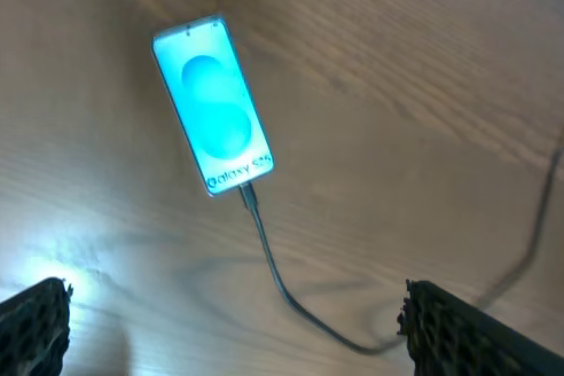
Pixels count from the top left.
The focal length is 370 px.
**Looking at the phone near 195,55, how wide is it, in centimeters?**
6.6 centimeters.

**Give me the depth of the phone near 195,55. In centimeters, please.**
32.1 centimeters.

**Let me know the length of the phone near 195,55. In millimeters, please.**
147 millimeters.

